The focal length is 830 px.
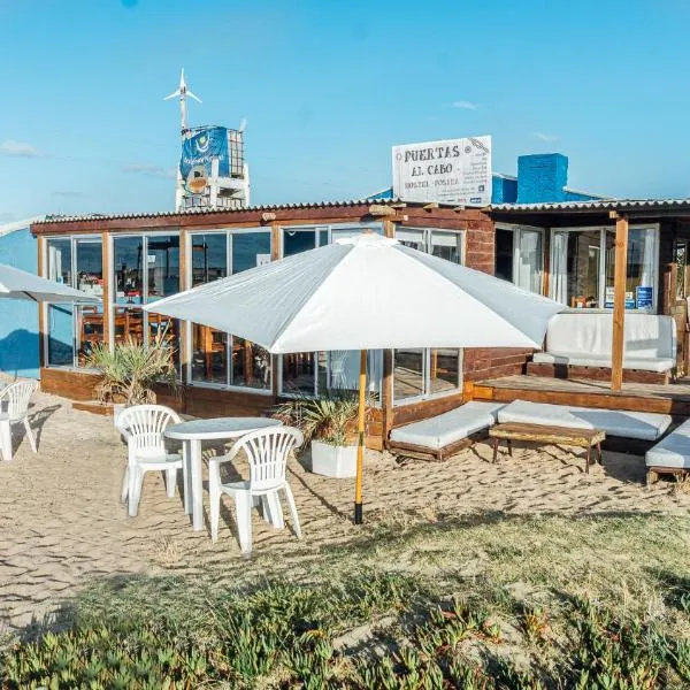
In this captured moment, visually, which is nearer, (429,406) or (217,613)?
(217,613)

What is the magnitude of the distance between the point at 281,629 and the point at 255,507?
10.4ft

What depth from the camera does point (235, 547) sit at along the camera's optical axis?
614 centimetres

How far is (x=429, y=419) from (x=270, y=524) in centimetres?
373

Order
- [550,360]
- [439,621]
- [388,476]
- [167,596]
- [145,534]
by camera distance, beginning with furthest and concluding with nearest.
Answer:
[550,360] > [388,476] > [145,534] > [167,596] > [439,621]

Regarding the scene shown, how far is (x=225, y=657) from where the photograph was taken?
3957 millimetres

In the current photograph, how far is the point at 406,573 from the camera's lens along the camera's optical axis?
5.13 metres

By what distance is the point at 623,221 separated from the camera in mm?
10250

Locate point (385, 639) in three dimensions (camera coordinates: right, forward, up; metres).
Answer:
(0.20, 4.12, -1.47)

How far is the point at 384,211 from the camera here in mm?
9406

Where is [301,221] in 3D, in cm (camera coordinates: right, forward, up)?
(-55, 1048, 156)

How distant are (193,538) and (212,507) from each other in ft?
0.89

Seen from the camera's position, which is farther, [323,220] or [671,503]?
[323,220]

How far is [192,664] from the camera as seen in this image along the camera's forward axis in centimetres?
383

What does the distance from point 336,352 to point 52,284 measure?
12.2 feet

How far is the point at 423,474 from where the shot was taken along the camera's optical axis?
8500 mm

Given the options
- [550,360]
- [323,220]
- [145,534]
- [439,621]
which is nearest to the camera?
[439,621]

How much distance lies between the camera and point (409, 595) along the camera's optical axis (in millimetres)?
4672

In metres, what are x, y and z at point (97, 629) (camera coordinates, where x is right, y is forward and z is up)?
(-1.29, 4.32, -1.48)

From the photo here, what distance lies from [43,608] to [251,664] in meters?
1.69

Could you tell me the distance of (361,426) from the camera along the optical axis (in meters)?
6.43

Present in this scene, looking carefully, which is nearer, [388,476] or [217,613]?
[217,613]

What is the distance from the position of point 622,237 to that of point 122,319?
24.7ft
